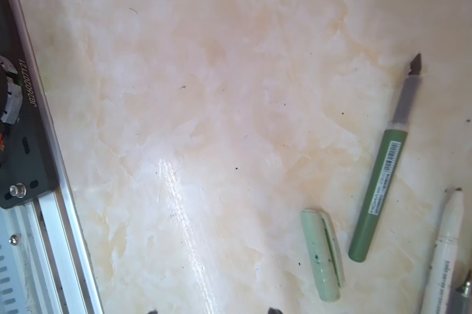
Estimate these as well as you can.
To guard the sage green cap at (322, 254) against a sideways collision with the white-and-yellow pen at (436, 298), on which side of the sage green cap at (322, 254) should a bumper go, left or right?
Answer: Right
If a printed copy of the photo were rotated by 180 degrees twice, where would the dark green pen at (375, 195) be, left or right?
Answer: Right
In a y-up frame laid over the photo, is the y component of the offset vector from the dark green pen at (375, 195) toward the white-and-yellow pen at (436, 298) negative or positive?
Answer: Negative
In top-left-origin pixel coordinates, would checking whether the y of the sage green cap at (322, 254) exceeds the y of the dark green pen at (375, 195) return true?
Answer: Yes
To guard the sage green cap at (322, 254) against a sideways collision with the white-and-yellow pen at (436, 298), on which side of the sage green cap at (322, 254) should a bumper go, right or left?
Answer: Right
